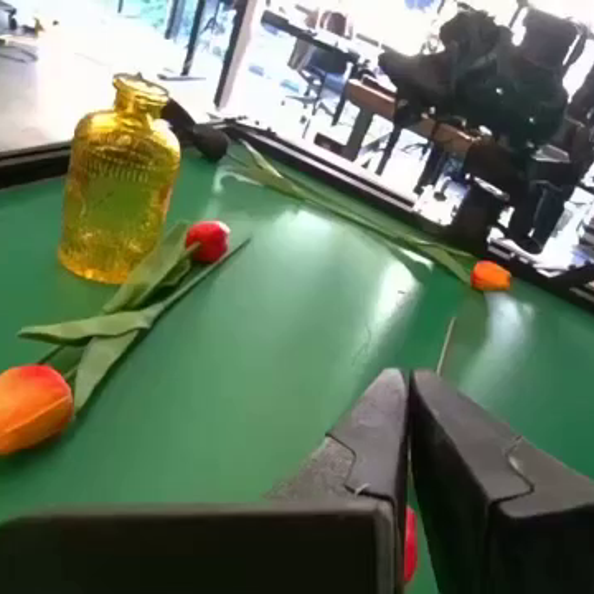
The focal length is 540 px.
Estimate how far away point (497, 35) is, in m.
0.56
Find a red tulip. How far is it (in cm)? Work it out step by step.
Position in the image: (207, 233)
Edges: (207, 221), (207, 263)
Size in pixels = 263 - 221 = 42 px
True size ≈ 3.3 cm
Distance = focal length × true size / size in pixels = 540 × 3.3 / 42 = 42.4 cm
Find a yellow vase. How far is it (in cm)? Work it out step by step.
Position in the image: (126, 146)
Edges: (104, 282), (138, 77)
Size in pixels = √((138 - 104)² + (282 - 77)²) = 208 px
True size ≈ 13.4 cm
Distance = focal length × true size / size in pixels = 540 × 13.4 / 208 = 34.8 cm
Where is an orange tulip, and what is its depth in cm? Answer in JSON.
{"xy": [15, 411], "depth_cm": 22.0}
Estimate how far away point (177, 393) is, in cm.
30.1
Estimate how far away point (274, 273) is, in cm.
46.6
